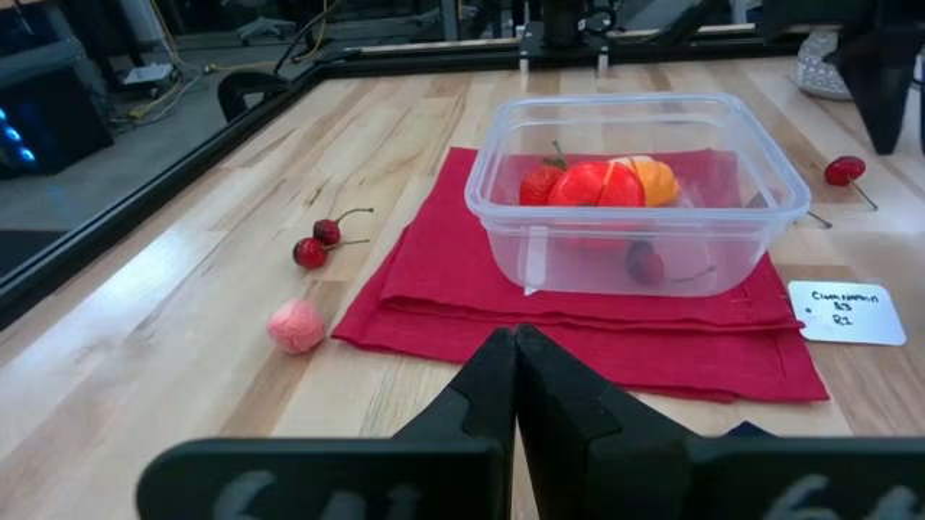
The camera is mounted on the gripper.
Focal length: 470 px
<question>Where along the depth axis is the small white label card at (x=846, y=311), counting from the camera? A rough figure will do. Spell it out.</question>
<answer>two hundred fifty-eight millimetres</answer>
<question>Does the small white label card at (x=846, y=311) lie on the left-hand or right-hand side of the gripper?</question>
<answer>right</answer>
